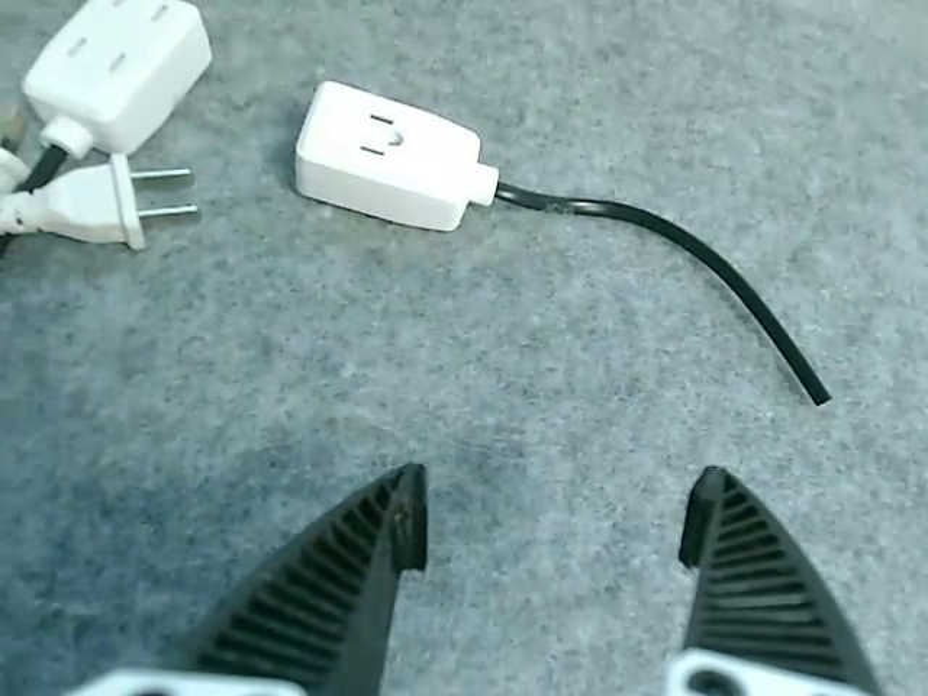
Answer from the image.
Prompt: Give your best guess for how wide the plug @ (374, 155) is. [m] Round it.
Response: 0.03 m.

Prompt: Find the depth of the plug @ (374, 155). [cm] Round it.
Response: 19 cm.

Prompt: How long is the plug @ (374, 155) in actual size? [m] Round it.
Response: 0.06 m.

